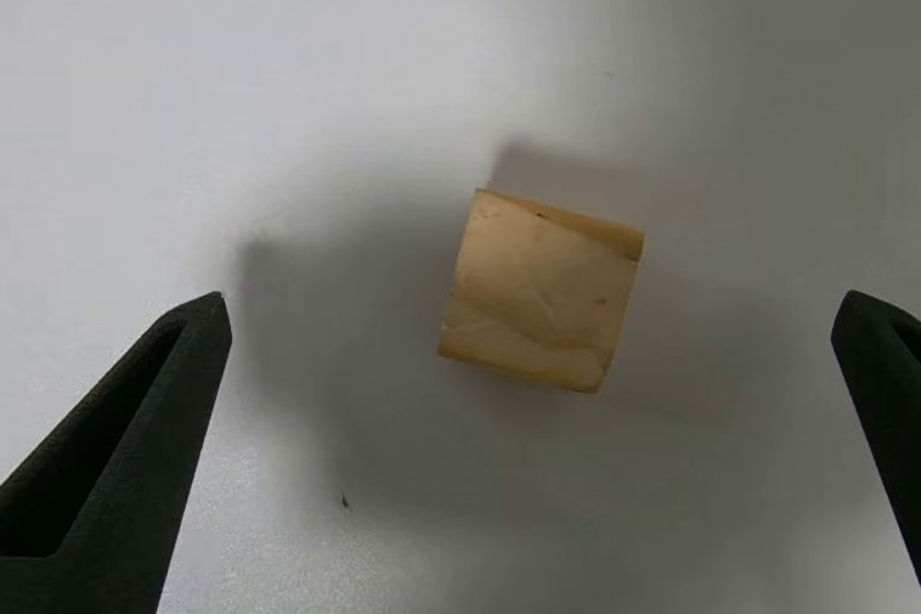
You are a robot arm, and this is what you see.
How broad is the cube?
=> Something like 26 millimetres.
